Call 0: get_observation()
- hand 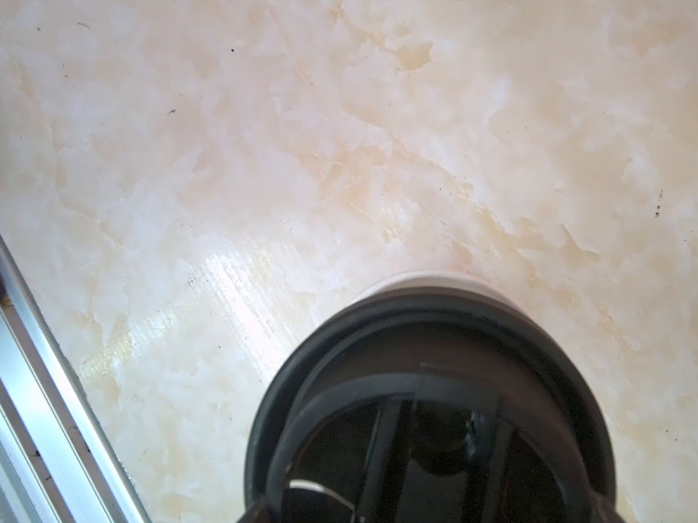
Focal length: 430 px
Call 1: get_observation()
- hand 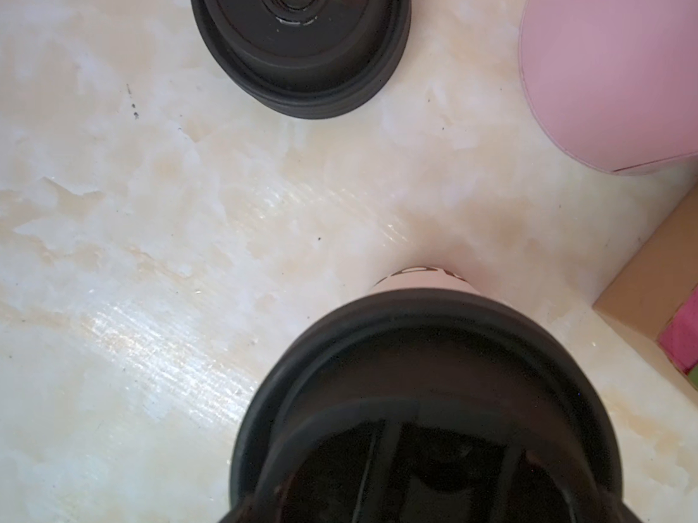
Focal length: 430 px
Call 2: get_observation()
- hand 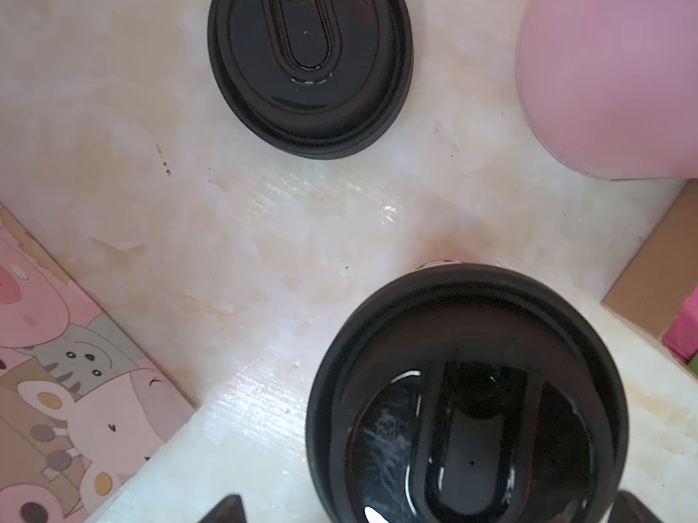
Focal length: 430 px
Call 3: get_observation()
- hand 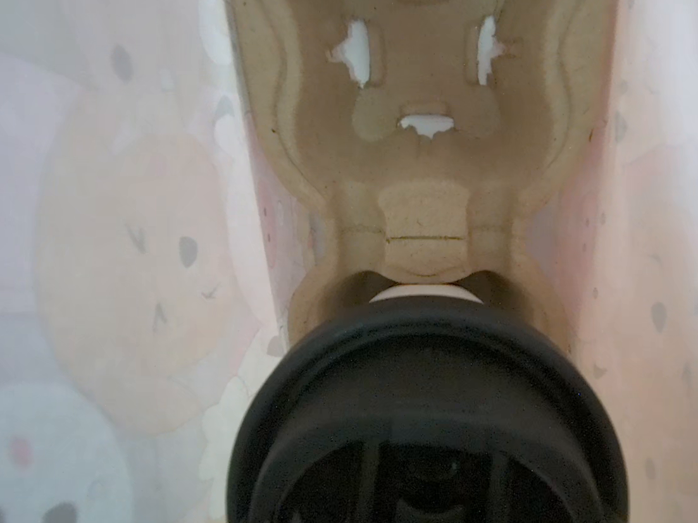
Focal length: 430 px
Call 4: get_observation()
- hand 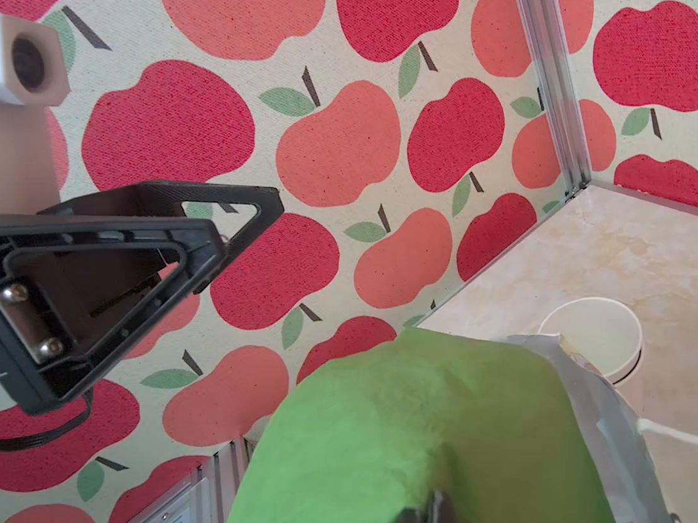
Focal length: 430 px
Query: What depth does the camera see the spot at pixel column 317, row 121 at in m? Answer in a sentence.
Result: In camera coordinates, the spot at pixel column 317, row 121 has a depth of 0.594 m.
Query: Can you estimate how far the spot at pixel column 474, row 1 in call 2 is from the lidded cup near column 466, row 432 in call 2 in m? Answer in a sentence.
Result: Measured in 3D, the distance from the lidded cup near column 466, row 432 in call 2 to the spot at pixel column 474, row 1 in call 2 is 0.186 m.
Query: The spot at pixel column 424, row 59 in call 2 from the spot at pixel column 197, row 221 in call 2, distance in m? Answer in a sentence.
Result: The distance of the spot at pixel column 424, row 59 in call 2 from the spot at pixel column 197, row 221 in call 2 is about 0.136 m.
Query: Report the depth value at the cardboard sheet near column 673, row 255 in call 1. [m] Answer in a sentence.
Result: Seen from the camera, the cardboard sheet near column 673, row 255 in call 1 lies at a depth of 0.156 m.
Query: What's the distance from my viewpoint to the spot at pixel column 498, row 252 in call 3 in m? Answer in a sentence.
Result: The spot at pixel column 498, row 252 in call 3 sits 0.140 m from the camera.
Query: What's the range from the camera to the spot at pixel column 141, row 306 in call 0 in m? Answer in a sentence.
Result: Measured from the camera, the spot at pixel column 141, row 306 in call 0 is 0.282 m away.
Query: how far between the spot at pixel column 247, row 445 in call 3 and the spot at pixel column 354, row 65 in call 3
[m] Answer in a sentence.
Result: The Euclidean distance from the spot at pixel column 247, row 445 in call 3 to the spot at pixel column 354, row 65 in call 3 measures 0.120 m.
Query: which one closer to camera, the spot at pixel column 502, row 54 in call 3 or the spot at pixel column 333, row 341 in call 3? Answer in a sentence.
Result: Between the spot at pixel column 502, row 54 in call 3 and the spot at pixel column 333, row 341 in call 3, the lens is nearest to the spot at pixel column 333, row 341 in call 3.
